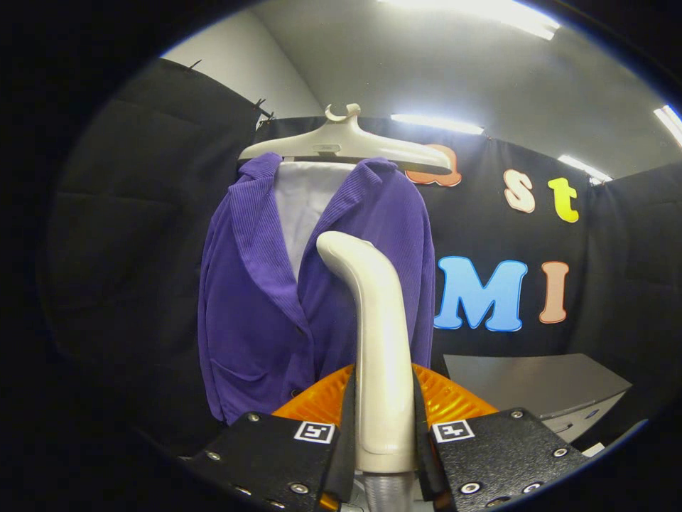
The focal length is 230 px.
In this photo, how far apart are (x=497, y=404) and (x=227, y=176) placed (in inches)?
50.24

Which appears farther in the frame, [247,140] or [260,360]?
[247,140]

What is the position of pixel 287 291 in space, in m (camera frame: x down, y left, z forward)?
(0.049, 0.068, 0.281)

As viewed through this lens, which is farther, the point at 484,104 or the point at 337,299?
the point at 484,104

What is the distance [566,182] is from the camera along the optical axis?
66.8 cm

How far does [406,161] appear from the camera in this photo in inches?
12.15

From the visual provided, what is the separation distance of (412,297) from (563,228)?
3.133 feet

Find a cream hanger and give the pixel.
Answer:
(344, 145)

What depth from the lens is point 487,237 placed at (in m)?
0.746

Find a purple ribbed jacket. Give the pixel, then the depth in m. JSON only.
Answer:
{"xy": [262, 299], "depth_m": 0.289}

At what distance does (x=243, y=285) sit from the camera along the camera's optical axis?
0.984 feet

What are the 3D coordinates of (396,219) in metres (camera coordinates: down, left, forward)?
(-0.053, -0.068, 0.284)

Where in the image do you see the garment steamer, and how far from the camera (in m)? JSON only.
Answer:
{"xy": [380, 334], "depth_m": 0.114}

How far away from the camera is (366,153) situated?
1.049ft

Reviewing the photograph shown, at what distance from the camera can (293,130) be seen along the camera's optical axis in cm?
102.8

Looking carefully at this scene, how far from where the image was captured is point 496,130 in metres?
2.087

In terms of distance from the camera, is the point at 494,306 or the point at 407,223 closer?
the point at 407,223

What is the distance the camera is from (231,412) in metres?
0.276

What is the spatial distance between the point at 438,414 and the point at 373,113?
3.666m

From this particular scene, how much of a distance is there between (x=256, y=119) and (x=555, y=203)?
160.7cm
